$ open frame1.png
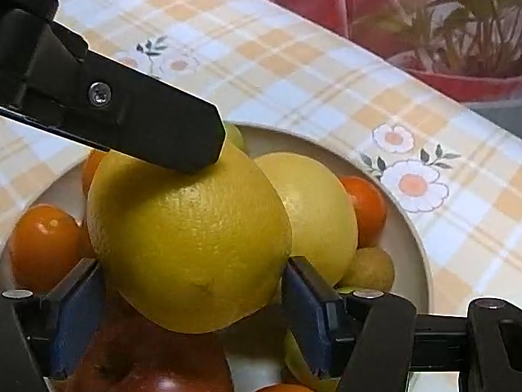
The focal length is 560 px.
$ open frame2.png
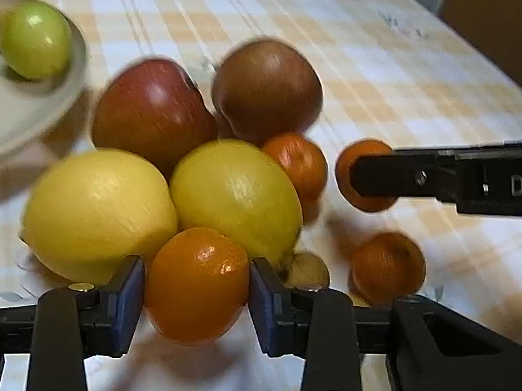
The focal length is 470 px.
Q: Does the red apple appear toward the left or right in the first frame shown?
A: Left.
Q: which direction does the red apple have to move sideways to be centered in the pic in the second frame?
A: Right.
